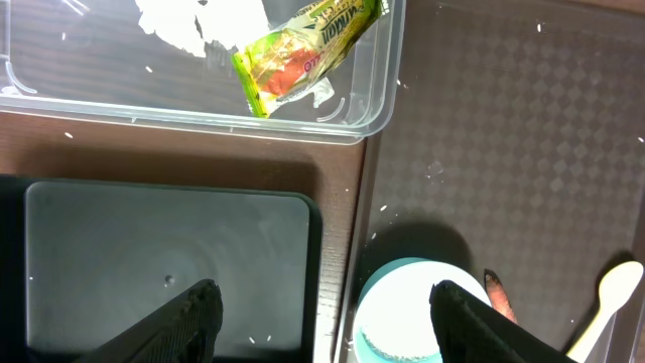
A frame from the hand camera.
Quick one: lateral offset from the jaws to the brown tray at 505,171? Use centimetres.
Measured sideways from the fingers, the position of the brown tray at 505,171 is 17.3 centimetres to the right.
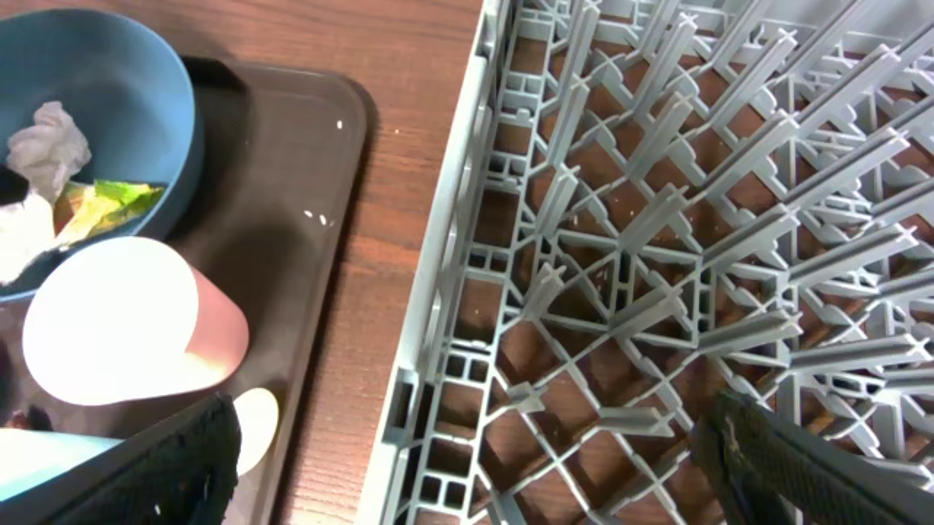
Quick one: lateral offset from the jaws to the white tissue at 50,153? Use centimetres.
Measured sideways from the fingers, the position of the white tissue at 50,153 is 27.2 centimetres to the left.
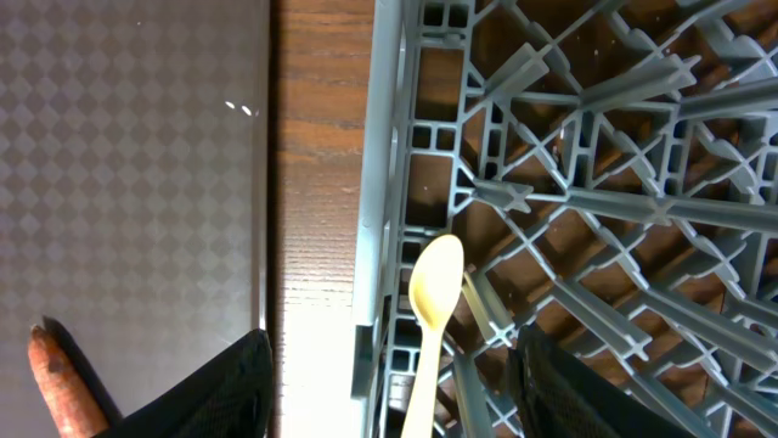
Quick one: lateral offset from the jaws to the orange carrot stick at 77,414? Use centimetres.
Measured sideways from the fingers, the position of the orange carrot stick at 77,414 is 20.2 centimetres to the left.
